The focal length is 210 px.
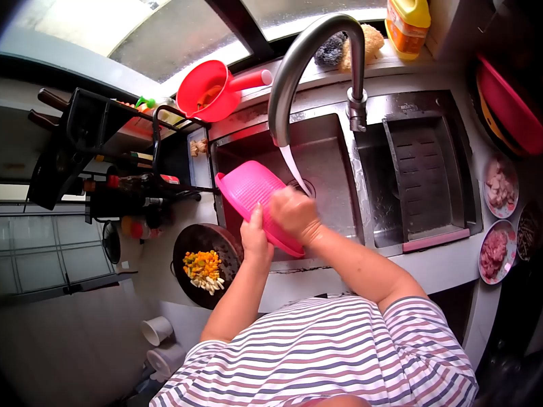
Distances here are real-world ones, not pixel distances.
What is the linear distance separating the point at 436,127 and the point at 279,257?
0.579 m

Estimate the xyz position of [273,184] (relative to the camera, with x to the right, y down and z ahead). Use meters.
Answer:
(0.005, -0.041, 0.461)

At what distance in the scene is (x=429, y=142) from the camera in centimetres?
43.6

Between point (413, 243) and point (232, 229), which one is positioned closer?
point (413, 243)

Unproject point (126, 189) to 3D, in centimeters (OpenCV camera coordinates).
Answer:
(-37.6, -3.7, 44.5)

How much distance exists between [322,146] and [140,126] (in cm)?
62.7

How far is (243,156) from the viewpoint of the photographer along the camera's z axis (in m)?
0.680

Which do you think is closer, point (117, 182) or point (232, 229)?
point (117, 182)

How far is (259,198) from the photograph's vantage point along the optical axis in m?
0.441

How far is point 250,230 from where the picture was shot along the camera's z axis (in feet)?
1.300

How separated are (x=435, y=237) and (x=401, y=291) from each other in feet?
0.763

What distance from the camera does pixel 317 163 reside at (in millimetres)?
669

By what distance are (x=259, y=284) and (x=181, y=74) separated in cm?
91.1

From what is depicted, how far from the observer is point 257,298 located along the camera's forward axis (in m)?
0.377

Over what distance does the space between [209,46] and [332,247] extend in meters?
2.491

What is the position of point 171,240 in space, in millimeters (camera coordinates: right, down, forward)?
(-375, 137, 713)

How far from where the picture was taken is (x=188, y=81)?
48.0 cm

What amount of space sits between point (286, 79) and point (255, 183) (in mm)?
310

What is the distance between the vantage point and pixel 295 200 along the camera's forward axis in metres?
0.398

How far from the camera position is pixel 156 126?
1.283 ft
